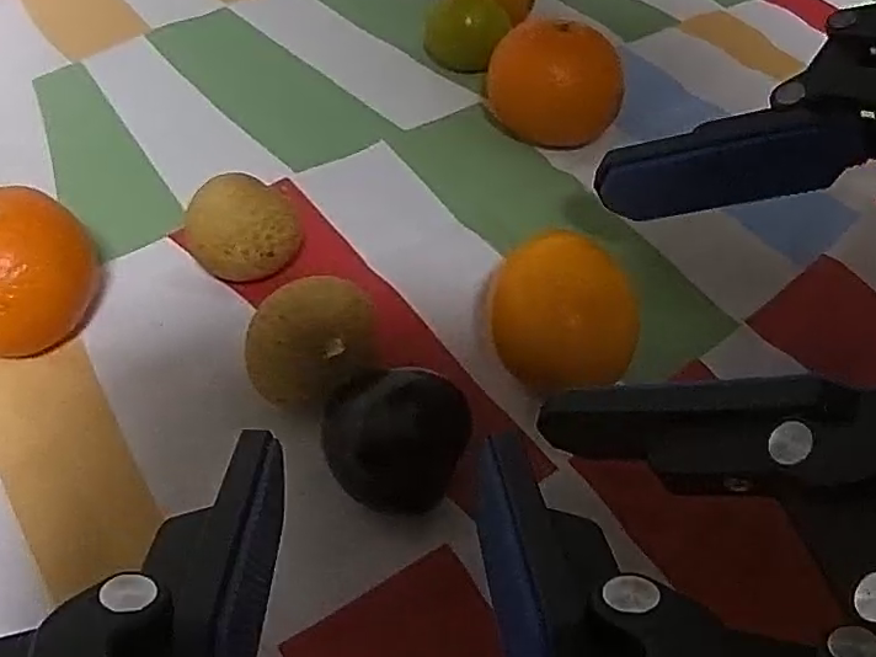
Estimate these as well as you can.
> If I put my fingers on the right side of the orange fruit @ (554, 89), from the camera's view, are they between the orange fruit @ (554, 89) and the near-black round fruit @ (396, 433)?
no
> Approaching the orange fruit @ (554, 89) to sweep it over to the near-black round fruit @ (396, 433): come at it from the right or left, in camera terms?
right
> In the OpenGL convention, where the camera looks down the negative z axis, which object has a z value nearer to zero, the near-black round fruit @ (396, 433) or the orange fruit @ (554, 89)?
the near-black round fruit
